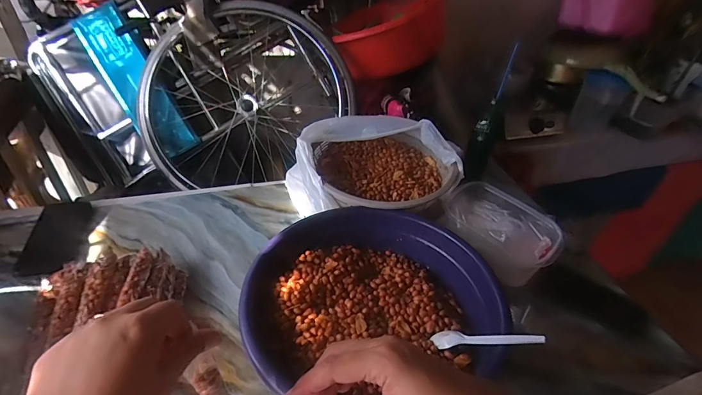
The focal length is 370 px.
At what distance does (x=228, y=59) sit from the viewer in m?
1.038

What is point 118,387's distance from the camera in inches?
8.39

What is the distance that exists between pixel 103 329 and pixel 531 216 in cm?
66.7

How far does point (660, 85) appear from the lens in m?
1.870

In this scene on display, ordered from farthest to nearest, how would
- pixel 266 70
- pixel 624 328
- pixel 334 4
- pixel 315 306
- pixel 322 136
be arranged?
pixel 334 4 > pixel 266 70 > pixel 322 136 > pixel 624 328 > pixel 315 306

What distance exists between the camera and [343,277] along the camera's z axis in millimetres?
553

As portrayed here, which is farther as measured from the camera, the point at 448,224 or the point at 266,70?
the point at 266,70

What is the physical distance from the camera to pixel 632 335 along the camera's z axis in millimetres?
563

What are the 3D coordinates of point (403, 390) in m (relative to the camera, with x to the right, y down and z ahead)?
(0.037, 0.138, 0.265)

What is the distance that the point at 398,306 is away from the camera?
0.537 m

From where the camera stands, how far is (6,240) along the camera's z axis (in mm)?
634

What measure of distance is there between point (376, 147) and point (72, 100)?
2.676ft

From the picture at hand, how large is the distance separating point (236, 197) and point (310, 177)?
0.206 m

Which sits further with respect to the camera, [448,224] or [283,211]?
[283,211]

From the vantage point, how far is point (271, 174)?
100.3 cm

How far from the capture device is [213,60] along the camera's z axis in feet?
3.091

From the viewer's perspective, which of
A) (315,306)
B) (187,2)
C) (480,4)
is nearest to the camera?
(315,306)

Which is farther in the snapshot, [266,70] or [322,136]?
[266,70]

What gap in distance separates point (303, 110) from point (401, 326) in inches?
36.34

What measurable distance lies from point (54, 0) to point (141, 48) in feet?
1.889

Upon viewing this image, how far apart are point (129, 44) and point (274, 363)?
0.911 meters

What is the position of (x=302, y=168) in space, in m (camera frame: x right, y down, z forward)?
(-0.086, -0.052, 0.658)

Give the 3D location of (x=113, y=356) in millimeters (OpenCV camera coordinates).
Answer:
(-140, 94, 219)
